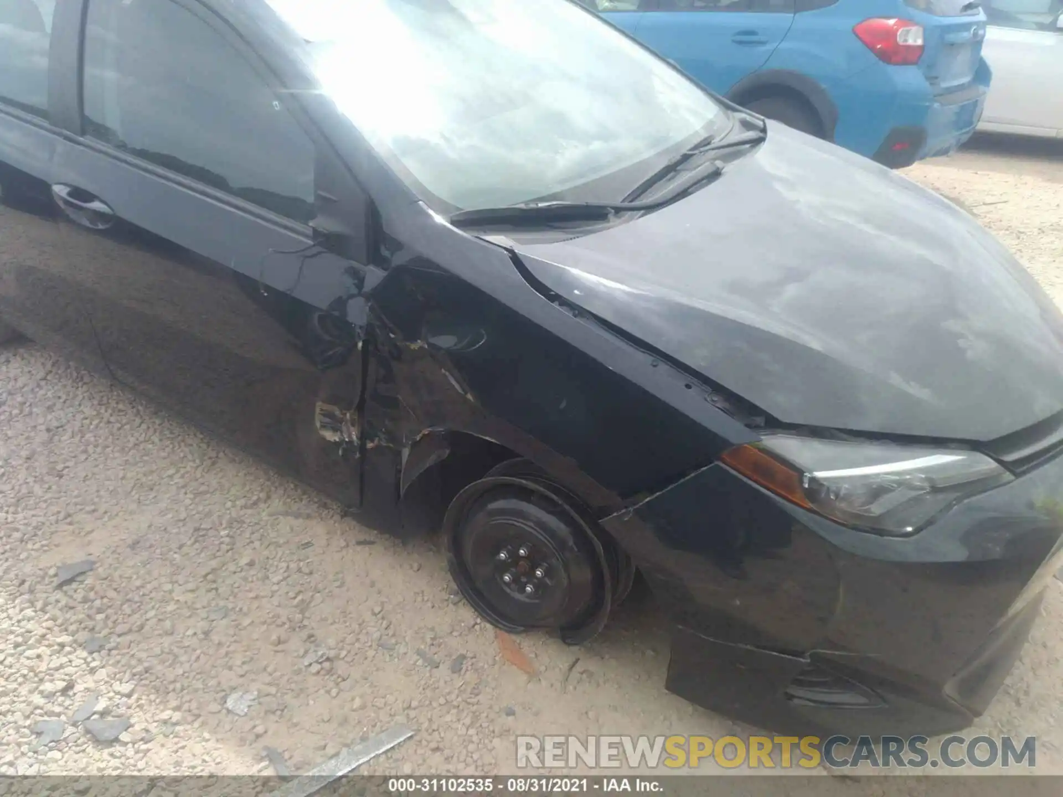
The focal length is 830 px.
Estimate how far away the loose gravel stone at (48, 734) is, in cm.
208.4
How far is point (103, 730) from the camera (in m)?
2.09
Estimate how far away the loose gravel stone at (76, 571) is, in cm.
253.5
